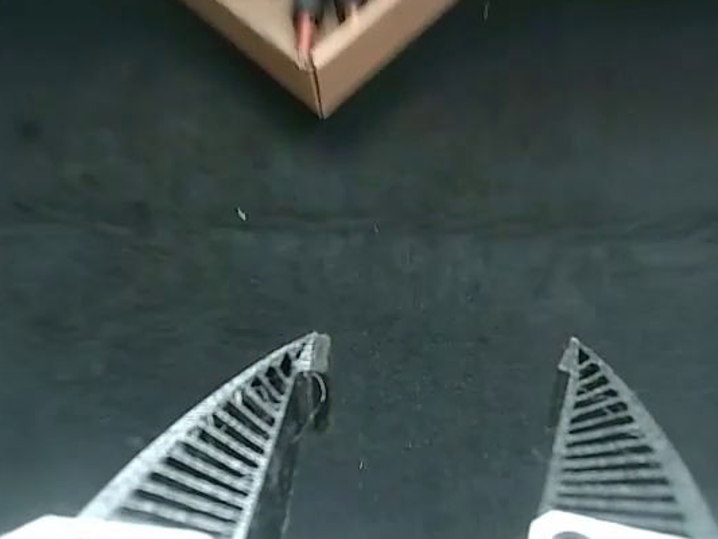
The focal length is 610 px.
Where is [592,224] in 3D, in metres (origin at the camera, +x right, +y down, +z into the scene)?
(0.110, -0.021, 0.292)

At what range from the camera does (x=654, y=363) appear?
0.268 metres

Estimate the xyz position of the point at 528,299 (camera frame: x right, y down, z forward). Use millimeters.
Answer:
(77, 14, 281)

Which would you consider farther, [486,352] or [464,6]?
[464,6]

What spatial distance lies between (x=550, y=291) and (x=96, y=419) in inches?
8.34

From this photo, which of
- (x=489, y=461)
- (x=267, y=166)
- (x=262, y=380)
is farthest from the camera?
(x=267, y=166)

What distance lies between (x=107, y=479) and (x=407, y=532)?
0.423ft

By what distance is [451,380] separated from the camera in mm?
270

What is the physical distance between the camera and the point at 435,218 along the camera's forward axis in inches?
11.67

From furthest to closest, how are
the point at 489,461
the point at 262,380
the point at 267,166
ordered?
the point at 267,166 > the point at 489,461 > the point at 262,380

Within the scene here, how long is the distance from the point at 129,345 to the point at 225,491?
213 millimetres

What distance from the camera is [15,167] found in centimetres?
31.5

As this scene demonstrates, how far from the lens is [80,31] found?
342 millimetres

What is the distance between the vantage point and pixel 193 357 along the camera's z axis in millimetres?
281

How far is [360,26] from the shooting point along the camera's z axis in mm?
286

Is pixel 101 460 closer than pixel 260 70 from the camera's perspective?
Yes

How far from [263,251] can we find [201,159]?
0.191 feet

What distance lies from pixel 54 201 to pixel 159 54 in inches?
3.85

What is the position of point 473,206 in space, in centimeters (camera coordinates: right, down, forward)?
(5.6, -3.0, 29.7)

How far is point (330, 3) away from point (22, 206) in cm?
19.2

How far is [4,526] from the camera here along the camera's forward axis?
0.851 feet

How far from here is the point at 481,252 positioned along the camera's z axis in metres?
0.290

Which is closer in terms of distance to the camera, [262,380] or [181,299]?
[262,380]
